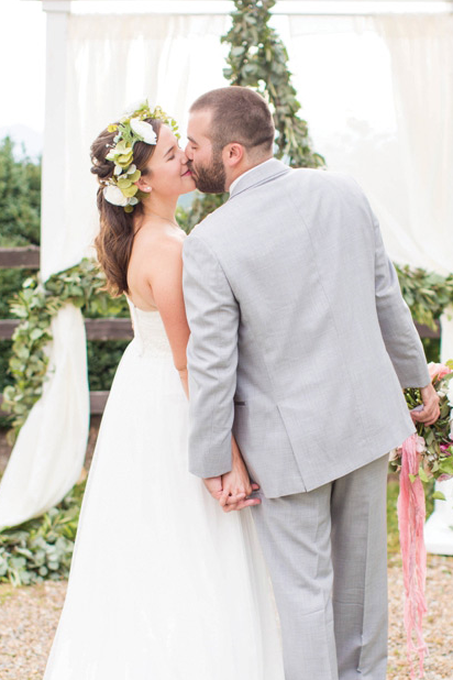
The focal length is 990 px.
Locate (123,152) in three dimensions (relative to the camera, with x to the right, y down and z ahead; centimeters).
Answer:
(-29, -54, 287)

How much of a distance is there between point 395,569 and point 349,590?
200cm

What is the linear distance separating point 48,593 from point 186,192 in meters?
2.45

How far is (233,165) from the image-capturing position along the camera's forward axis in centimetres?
281

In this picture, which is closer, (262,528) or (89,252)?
(262,528)

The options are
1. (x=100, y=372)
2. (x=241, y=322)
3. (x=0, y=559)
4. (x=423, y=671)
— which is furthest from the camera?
(x=100, y=372)

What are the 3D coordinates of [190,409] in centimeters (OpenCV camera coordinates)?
(-10, 19, 271)

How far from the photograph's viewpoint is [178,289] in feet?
9.17

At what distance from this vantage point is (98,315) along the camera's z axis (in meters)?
6.58

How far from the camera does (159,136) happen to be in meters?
2.97

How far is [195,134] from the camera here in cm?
282

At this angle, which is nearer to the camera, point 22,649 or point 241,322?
point 241,322

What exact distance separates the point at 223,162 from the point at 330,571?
1.22 metres

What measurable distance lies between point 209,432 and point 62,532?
259cm

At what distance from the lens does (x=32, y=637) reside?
4.12 meters

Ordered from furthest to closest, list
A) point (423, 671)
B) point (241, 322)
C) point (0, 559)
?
point (0, 559), point (423, 671), point (241, 322)

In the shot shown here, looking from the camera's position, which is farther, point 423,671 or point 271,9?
point 271,9

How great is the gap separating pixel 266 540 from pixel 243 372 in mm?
499

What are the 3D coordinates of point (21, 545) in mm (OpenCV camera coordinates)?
(-1044, 1045, 5007)

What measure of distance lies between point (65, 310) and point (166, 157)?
2.25 metres

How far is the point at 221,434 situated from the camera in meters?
2.70

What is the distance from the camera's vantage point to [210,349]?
2641 mm

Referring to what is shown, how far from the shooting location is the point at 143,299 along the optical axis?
292 centimetres
